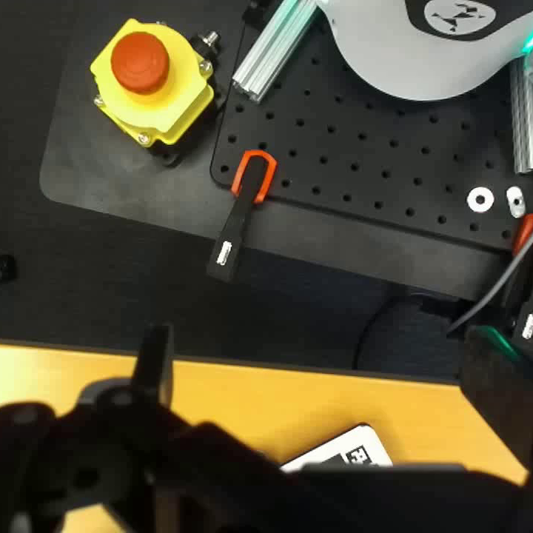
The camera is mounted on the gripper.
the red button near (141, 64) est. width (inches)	1.5
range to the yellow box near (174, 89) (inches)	14.9
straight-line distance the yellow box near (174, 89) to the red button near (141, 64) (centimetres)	3.4
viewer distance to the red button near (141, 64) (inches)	13.8
